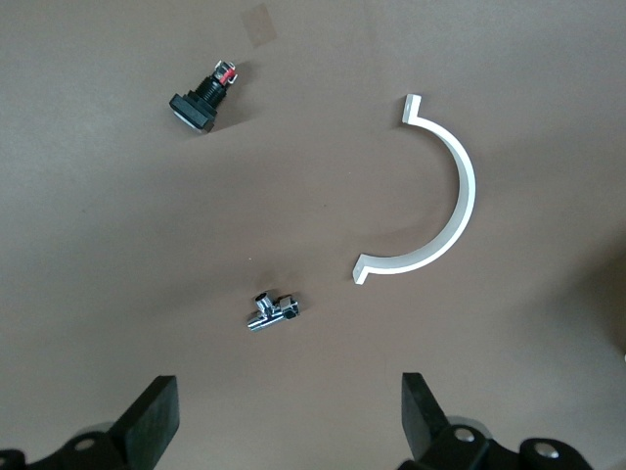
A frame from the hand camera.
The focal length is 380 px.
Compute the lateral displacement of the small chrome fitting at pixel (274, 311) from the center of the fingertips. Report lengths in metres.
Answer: Left: 0.036 metres.
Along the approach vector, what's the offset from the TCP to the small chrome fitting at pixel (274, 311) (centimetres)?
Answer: Roughly 25.1 centimetres.
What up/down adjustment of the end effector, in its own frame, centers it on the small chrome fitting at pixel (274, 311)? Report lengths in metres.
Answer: Down: 0.040 metres.
